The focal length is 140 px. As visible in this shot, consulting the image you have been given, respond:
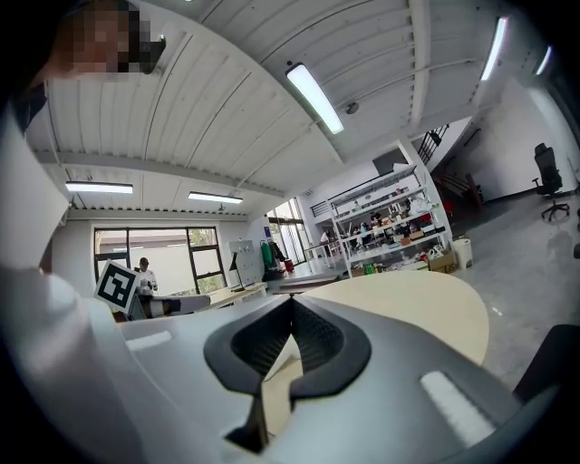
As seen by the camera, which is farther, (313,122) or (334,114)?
(313,122)

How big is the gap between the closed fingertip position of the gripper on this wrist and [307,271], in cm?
444.6

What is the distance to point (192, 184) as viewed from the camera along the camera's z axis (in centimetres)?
226.0

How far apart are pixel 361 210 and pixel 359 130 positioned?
1.556m

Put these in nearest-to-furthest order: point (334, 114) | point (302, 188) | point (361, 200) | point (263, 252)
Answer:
point (334, 114) → point (361, 200) → point (302, 188) → point (263, 252)

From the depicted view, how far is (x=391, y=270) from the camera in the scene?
2008 mm

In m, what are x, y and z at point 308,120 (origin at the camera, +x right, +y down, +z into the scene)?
(0.182, -1.447, 1.563)

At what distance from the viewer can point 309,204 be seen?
6.264 metres

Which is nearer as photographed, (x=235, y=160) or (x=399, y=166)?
(x=235, y=160)

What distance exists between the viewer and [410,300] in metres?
0.417

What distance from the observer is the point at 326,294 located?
0.841m

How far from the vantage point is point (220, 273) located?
378.7cm

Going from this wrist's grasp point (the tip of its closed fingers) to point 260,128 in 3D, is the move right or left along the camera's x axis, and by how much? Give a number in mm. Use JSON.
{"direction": "left", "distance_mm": 485}

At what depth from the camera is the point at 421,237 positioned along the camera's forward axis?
5.840 feet

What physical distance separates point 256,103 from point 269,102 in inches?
6.17

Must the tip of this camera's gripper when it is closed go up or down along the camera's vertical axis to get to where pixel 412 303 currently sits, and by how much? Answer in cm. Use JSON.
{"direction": "down", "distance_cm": 24.0}

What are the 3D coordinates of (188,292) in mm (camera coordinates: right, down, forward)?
(-2919, 1758, 2959)

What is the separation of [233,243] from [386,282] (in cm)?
373.3

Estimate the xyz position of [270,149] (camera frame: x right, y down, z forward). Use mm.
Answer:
(-426, -1356, 2164)

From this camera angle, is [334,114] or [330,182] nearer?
[334,114]

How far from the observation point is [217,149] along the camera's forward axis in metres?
1.765

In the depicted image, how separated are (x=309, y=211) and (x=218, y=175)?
176.08 inches

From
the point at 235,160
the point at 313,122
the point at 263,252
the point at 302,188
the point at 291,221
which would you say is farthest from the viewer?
the point at 291,221

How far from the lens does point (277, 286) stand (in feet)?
12.967

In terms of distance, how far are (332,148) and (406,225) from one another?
341.9 cm

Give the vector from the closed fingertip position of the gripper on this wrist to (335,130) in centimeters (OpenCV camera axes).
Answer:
(58.1, -142.3, 154.1)

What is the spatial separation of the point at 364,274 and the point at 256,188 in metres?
2.928
